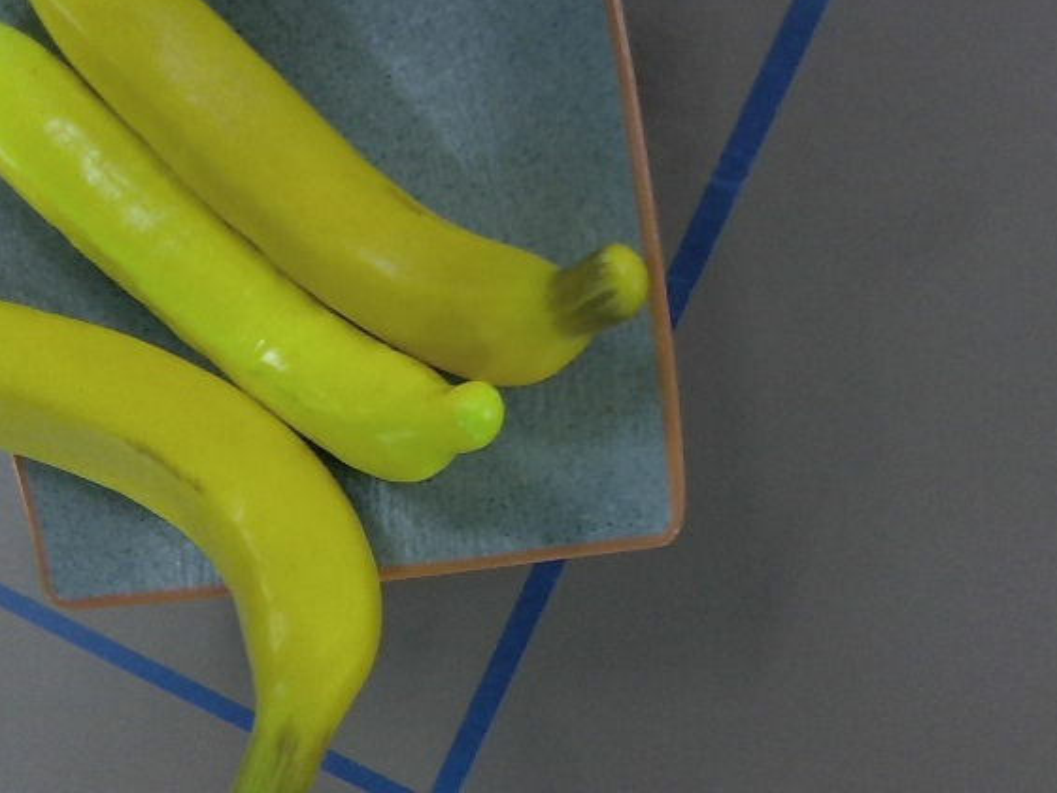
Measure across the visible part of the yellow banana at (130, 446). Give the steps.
Physical size ≈ 14.6 cm
Edges: (13, 304), (346, 709)
Apparent size = √((346 − 13)² + (709 − 304)²) = 524 px
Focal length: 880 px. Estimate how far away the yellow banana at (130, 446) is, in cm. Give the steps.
Distance from the camera = focal length × physical size / apparent size = 880 × 14.6 / 524 = 24.5 cm
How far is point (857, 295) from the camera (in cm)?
28.0
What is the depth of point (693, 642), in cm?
31.4
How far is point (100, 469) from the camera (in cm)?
24.7
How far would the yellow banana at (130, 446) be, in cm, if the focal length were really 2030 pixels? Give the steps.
Distance from the camera = focal length × physical size / apparent size = 2030 × 14.6 / 524 = 56.6 cm
